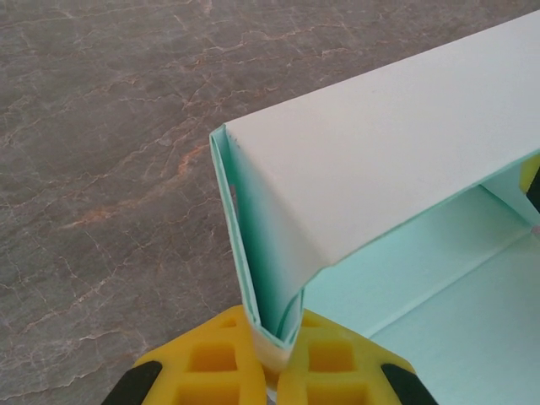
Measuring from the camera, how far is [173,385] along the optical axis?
57mm

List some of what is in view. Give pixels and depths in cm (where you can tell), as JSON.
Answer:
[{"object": "table", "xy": [102, 126], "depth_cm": 27.5}, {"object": "paper box", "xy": [380, 152]}]

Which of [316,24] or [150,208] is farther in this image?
[316,24]

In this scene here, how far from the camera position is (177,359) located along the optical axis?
6.5cm

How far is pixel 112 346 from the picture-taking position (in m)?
0.21

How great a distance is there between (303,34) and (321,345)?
38.7 centimetres

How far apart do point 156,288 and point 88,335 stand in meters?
0.05

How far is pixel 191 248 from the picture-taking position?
0.829 feet

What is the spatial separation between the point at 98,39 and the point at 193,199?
0.19 m

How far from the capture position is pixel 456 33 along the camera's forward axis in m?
0.46

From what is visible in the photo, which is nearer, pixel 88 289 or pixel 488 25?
pixel 88 289

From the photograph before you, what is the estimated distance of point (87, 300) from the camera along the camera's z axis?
0.22 m

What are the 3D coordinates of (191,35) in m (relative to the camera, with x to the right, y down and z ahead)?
(-0.077, -0.172, 0.339)

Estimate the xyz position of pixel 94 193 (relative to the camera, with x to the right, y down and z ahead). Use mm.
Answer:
(-130, -7, 251)

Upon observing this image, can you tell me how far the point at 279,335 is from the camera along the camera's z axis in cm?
7.3

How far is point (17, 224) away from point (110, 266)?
0.07 m

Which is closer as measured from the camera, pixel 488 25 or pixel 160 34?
pixel 160 34

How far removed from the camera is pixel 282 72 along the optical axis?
0.35m
